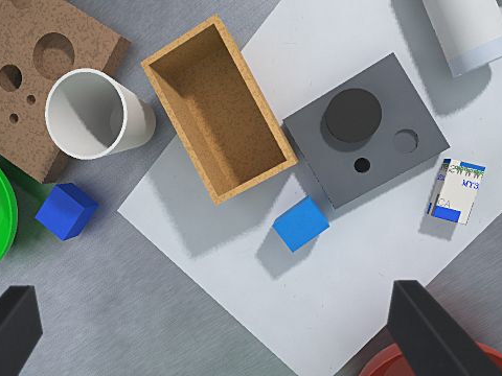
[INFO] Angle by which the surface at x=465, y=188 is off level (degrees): 0
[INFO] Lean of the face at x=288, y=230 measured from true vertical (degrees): 90
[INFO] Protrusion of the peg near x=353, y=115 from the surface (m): 0.010
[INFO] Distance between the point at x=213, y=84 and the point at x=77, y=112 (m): 0.142
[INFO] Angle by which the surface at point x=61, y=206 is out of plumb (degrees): 90
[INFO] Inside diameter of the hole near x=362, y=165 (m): 0.015
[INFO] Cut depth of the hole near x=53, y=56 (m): 0.016
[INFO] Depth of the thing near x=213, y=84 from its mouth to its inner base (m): 0.067
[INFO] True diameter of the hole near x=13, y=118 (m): 0.012
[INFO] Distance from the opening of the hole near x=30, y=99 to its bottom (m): 0.008
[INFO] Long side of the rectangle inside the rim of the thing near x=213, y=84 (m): 0.137
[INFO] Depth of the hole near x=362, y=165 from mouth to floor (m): 0.018
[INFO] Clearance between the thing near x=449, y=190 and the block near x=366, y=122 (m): 0.010
